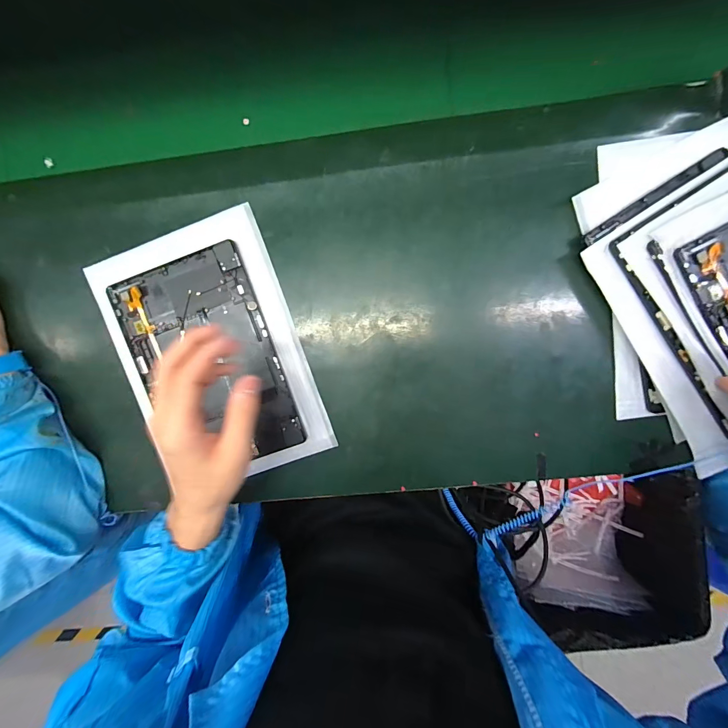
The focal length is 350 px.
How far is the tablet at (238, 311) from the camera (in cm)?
38.6
